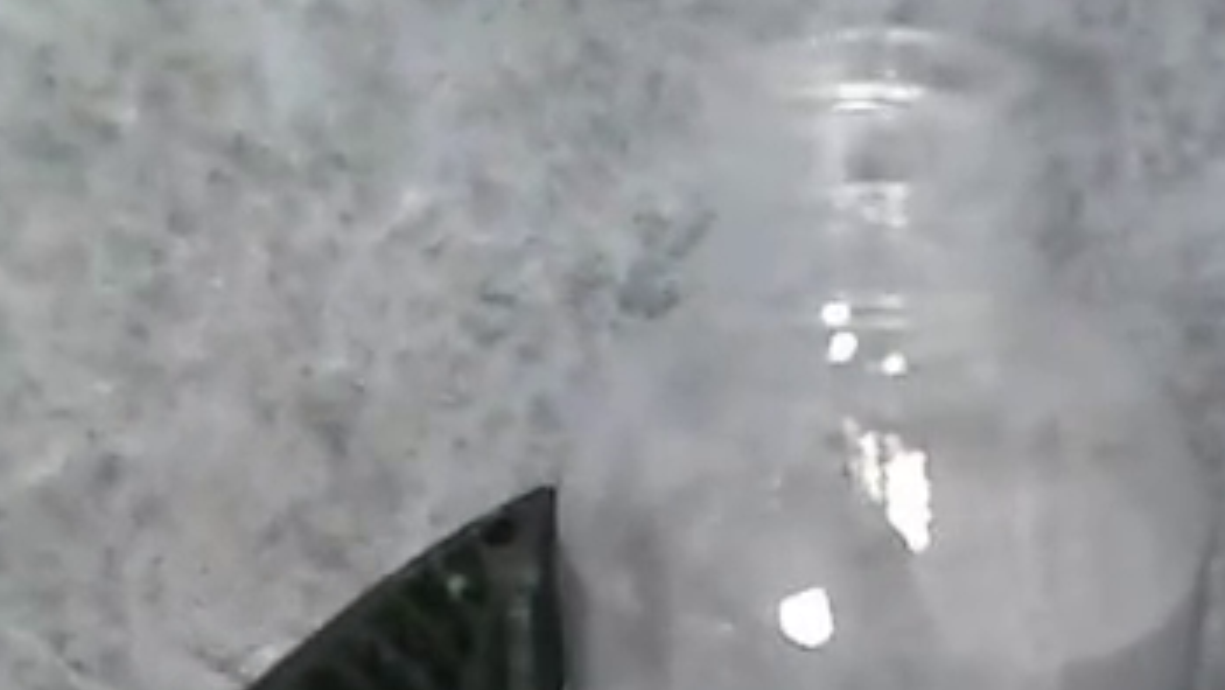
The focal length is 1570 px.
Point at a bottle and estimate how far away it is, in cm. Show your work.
Location: (883, 506)
Opposite edges: (565, 581), (1198, 581)
Span in pixels = 1198 - 565 = 633 px
Actual span ≈ 5.1 cm
Depth = focal length × actual span / span in pixels = 1570 × 5.1 / 633 = 12.6 cm
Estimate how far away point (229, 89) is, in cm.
11.1
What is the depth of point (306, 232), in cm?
11.5
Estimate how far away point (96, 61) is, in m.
0.109
